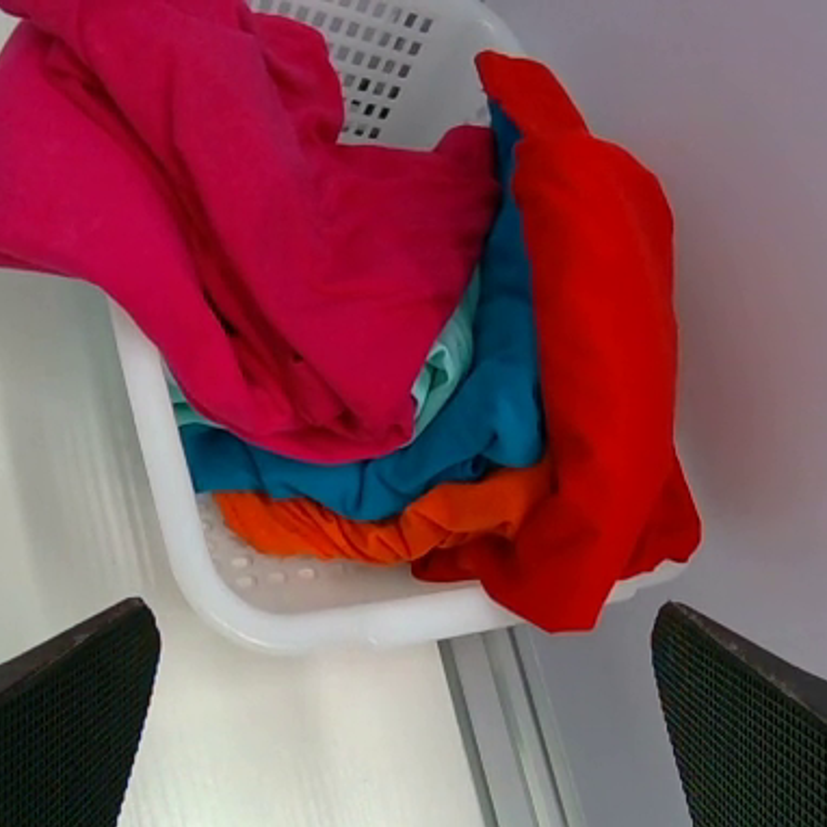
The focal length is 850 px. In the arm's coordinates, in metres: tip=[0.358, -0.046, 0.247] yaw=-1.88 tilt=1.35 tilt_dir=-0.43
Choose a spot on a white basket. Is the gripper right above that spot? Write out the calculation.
White basket: at (403, 55)
Going straight down, the gripper lands at: (129, 785)
Error right in the picture ≈ 0.080 m
Error up in the picture ≈ 0.395 m
Picture right, in the arm's axes = (cos(yaw), sin(yaw)) = (cos(-1.88), sin(-1.88)) = (-0.304, -0.953)
Picture up, in the arm's axes = (-sin(yaw), cos(yaw)) = (0.953, -0.304)
Move = error right · picture right + error up · picture up = 0.080 · (-0.304, -0.953) + 0.395 · (0.953, -0.304) = (0.352, -0.196) m
Target = tip + move = (0.358, -0.046) + (0.352, -0.196) = (0.710, -0.242) m
Distance to move = √(0.352² + (-0.196)²) = 0.403 m
Lined up (within 0.02 m)? 0.403 ≥ 0.02, so no
